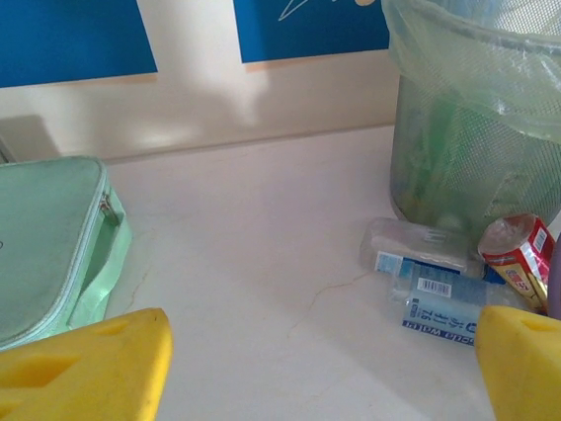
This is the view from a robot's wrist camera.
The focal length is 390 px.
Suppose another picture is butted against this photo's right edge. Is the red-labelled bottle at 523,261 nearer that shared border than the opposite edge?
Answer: Yes
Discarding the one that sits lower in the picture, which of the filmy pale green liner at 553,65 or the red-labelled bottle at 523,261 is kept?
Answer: The filmy pale green liner
